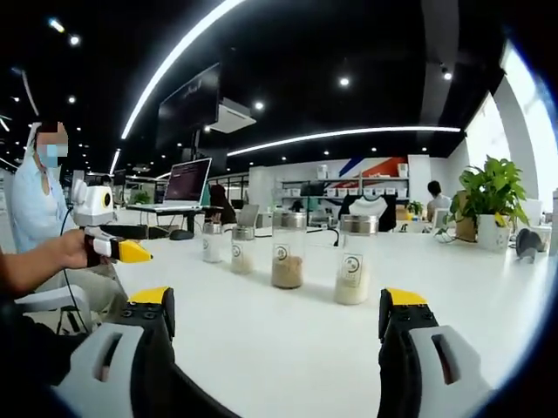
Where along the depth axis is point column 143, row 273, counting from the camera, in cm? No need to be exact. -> The camera is 26 cm from point column 143, row 273.
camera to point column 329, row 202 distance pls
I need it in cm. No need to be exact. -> I'd estimate 534 cm.
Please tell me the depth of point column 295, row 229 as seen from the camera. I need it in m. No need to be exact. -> Its depth is about 0.27 m.
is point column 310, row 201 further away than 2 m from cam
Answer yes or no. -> Yes.
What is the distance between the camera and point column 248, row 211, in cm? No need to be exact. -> Somewhere near 287 cm.
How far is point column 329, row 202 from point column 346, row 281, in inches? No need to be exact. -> About 210 in, straight-line.
